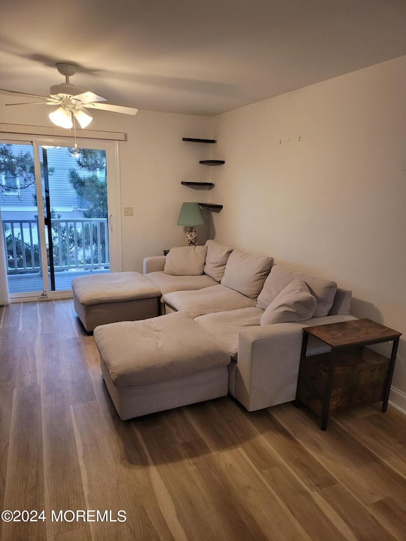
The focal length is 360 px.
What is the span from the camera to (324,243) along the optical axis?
313 centimetres

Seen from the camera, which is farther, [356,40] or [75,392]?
[75,392]

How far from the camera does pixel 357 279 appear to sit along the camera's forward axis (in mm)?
2822

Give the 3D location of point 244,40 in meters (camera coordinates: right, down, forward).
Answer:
(0.25, -1.40, 2.17)

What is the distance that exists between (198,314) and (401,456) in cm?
176

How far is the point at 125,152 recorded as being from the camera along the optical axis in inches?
181

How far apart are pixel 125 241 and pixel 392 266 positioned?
11.0ft

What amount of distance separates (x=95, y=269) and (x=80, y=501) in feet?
12.3

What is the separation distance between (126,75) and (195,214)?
2058 millimetres

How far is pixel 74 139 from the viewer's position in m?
4.35

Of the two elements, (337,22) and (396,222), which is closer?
(337,22)

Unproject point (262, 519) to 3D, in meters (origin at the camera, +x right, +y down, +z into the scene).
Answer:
(0.28, 1.16, 1.66)

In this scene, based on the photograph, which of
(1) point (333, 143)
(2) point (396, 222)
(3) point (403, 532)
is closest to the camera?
(3) point (403, 532)

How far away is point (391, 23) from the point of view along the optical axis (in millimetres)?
1868

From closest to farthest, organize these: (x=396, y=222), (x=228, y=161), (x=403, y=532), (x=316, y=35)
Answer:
(x=403, y=532) → (x=316, y=35) → (x=396, y=222) → (x=228, y=161)

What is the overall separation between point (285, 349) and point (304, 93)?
232cm

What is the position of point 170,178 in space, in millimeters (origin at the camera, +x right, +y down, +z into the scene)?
(-443, -1271, 4922)

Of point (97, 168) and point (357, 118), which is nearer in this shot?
point (357, 118)

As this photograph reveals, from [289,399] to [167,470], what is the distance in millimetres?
1005

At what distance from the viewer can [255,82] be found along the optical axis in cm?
312

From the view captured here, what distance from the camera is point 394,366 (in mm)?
2588

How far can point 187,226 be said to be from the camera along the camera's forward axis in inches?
192

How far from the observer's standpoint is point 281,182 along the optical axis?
3.64 m
